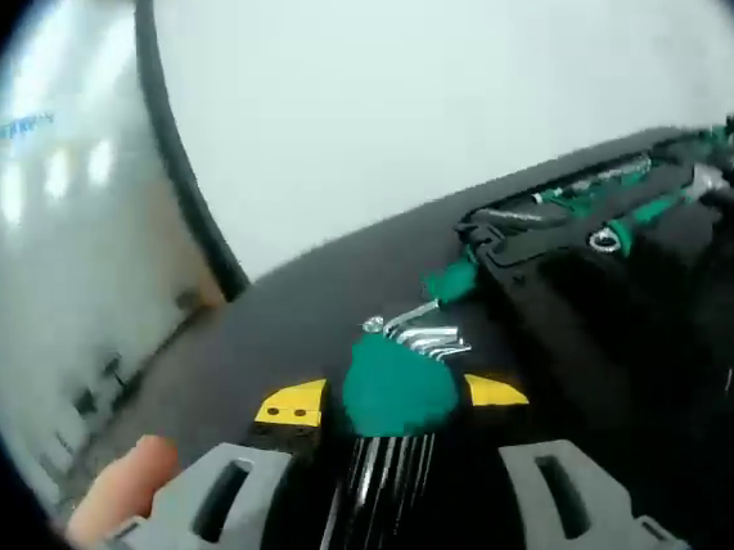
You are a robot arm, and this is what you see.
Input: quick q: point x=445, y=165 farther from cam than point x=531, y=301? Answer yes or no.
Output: yes
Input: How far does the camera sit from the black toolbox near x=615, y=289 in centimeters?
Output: 7.7 centimetres
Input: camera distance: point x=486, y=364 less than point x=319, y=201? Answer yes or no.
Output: yes
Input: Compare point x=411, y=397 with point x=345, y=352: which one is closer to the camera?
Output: point x=411, y=397
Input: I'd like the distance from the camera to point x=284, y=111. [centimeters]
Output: 45.6 centimetres
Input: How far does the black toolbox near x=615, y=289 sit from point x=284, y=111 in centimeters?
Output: 57.1 centimetres
